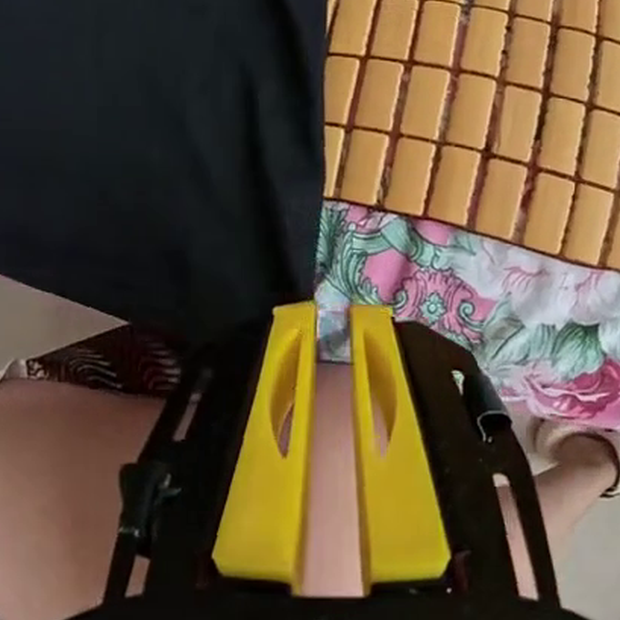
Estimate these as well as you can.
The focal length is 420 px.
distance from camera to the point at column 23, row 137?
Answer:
0.28 m.
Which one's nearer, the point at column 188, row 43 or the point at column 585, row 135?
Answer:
The point at column 585, row 135 is nearer.
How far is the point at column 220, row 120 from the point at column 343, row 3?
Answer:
They're about 0.09 m apart.
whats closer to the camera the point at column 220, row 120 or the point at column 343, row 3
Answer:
Should be the point at column 343, row 3.
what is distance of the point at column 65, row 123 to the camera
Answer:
0.26 m from the camera.
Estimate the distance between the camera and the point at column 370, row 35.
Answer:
The depth is 0.19 m.
